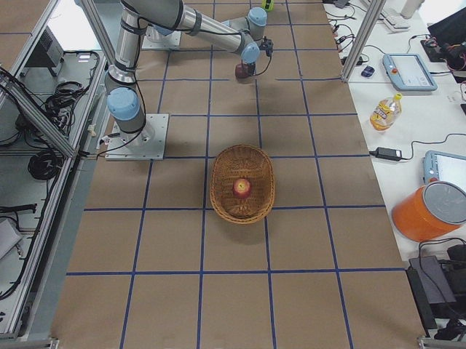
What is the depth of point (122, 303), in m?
0.900
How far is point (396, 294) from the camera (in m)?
0.905
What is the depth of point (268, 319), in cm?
87.2
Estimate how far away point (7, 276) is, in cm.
155.8
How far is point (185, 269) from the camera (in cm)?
95.2
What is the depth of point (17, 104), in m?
1.484
